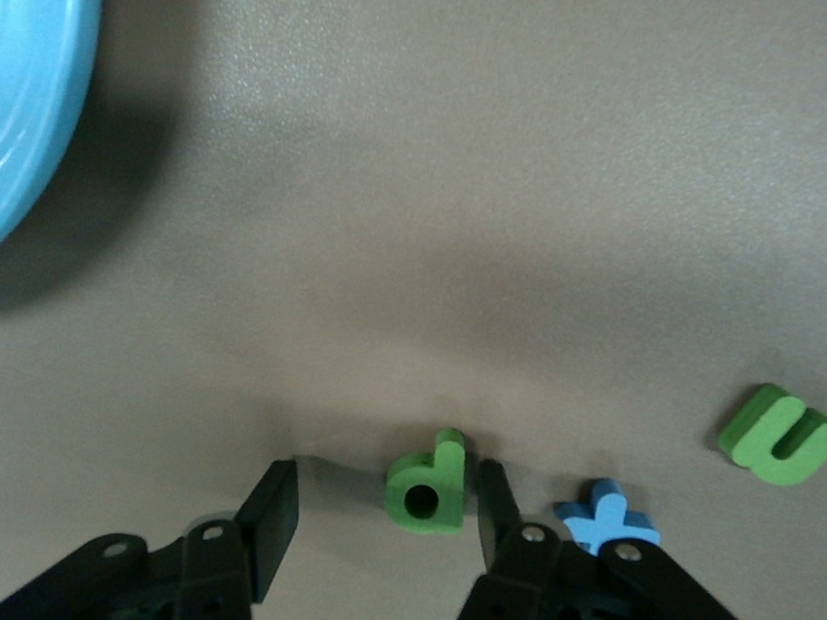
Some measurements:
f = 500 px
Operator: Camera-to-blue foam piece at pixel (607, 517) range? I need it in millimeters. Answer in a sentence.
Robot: Measured from the camera, the blue foam piece at pixel (607, 517) is 148 mm away.
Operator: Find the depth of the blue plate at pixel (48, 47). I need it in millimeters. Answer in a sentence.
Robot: The estimated depth of the blue plate at pixel (48, 47) from the camera is 101 mm.
